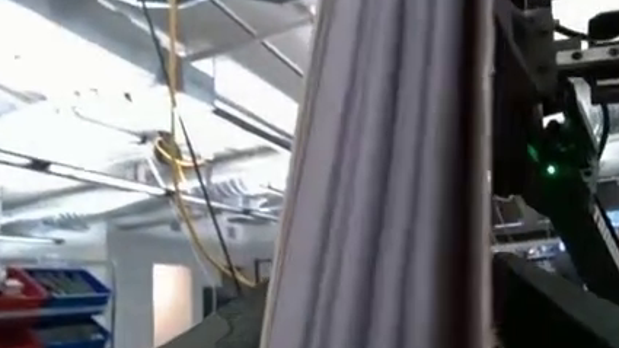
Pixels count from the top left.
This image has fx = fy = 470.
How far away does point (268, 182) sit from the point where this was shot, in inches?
Roughly 188.1in from the viewpoint.
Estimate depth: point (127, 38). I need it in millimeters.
Around 3357mm.
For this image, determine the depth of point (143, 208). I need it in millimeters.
Estimated at 4689mm.
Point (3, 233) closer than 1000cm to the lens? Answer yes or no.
yes
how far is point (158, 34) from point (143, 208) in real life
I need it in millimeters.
I get 1963mm.
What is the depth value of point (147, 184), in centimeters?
Its depth is about 470.3cm.
